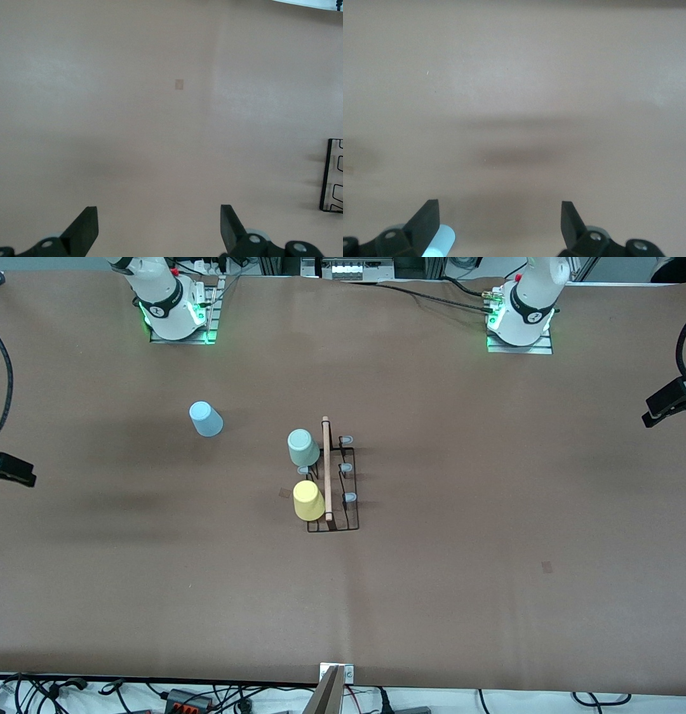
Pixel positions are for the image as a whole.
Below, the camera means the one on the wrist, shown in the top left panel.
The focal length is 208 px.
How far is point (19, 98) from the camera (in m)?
0.609
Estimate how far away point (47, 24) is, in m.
0.594
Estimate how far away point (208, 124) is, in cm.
61.9
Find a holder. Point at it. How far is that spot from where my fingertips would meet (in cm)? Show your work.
Where the fingertips would meet: at (160, 209), depth ≈ 16.4 cm
Holder: at (332, 176), depth ≈ 63.0 cm
Forward = object depth − fingertip depth = 63.0 − 16.4 = 46.6 cm
Right of the fingertips ≈ 49.7 cm
Down from the fingertips ≈ 7.9 cm
Total distance = √(forward² + right² + down²) = √(46.6² + 49.7² + 7.9²) = 68.6 cm
